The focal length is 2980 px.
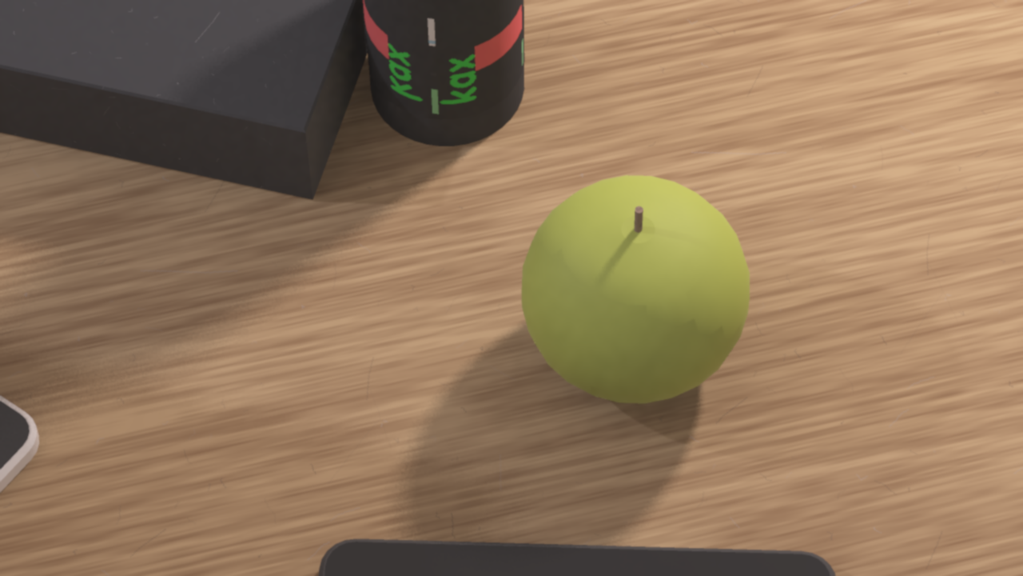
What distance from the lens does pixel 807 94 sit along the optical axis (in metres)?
1.00

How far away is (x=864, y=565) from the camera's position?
35.44 inches

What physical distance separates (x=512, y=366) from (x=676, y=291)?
0.255 ft

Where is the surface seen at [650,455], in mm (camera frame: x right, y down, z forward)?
(43, 52, 922)

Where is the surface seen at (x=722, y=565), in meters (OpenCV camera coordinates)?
(0.063, 0.083, 0.891)

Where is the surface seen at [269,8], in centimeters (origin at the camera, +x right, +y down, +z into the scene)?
(-7.9, -9.1, 97.3)

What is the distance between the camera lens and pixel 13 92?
0.97m

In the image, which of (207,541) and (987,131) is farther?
(987,131)

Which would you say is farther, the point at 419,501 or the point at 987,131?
the point at 987,131

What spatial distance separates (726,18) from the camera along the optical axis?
1.02 m

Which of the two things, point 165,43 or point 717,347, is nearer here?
point 717,347

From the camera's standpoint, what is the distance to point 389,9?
3.077 ft

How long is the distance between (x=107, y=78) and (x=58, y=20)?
30 mm

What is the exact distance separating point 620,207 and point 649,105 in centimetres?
10.9

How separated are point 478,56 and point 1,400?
0.608ft

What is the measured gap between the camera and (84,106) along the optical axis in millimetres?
966

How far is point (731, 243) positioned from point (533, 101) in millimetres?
123

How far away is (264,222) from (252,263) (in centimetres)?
1.6

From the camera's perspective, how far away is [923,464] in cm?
92.0

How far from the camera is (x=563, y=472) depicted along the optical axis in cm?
91.9

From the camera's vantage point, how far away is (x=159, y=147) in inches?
38.37
